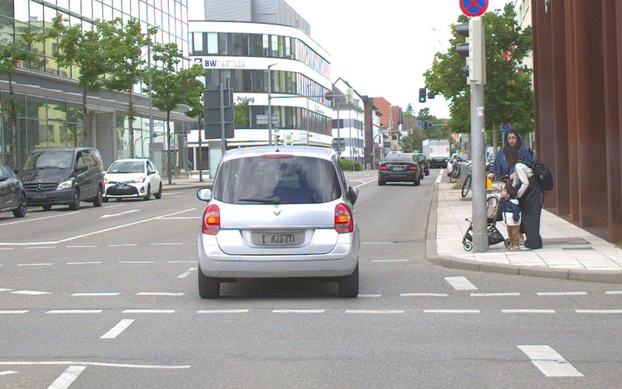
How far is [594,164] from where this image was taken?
25572 mm

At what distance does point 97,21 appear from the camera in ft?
200

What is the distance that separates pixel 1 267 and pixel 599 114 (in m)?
10.6

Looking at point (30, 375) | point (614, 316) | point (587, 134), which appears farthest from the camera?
point (587, 134)

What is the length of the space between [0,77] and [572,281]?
4294 cm

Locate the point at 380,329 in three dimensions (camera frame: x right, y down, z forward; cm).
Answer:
(59, 113, 1270)

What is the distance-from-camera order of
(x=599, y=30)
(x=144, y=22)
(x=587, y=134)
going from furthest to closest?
1. (x=144, y=22)
2. (x=587, y=134)
3. (x=599, y=30)

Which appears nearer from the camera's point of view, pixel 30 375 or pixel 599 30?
pixel 30 375

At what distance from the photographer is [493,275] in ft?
58.6

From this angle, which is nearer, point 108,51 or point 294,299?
point 294,299

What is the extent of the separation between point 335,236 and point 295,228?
395 millimetres

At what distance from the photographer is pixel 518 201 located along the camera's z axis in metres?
20.5

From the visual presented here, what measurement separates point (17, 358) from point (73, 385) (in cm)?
144

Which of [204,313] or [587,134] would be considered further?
[587,134]

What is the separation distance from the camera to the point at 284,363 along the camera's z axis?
10.7m

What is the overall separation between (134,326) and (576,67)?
60.6 ft

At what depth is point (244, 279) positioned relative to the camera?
47.6ft

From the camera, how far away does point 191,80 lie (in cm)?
7977

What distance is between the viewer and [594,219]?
27277mm

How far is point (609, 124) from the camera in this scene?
25.5 metres

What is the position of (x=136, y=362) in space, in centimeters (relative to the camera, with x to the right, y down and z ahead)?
(-126, 121, 1085)

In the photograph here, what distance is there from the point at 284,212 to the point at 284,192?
21 cm

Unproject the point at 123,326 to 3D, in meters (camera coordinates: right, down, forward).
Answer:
(-1.62, 1.13, 12.94)
